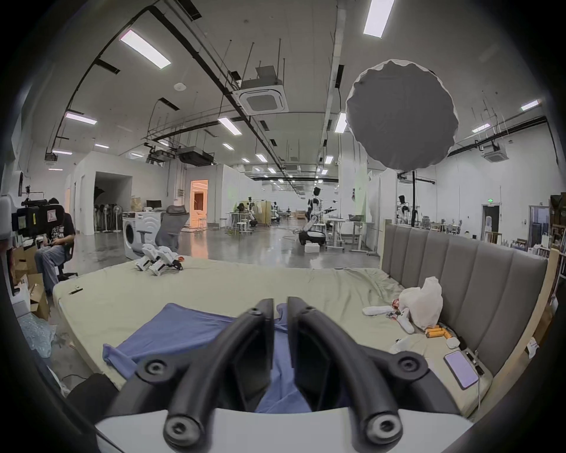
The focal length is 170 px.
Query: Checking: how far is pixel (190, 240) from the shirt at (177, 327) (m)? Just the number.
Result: 4.82
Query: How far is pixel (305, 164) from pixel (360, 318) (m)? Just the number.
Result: 8.18
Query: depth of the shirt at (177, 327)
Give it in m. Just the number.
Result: 0.45
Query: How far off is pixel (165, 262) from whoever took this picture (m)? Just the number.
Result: 0.94
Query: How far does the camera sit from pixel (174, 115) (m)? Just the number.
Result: 5.32
